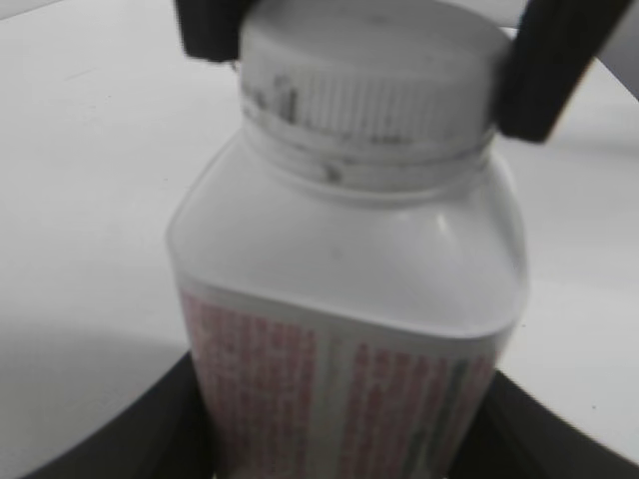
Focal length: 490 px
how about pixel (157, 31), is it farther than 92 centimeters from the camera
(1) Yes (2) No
2

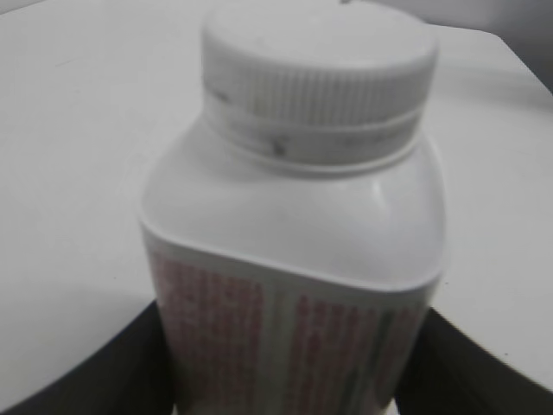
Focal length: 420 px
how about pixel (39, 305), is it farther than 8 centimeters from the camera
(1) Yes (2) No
1

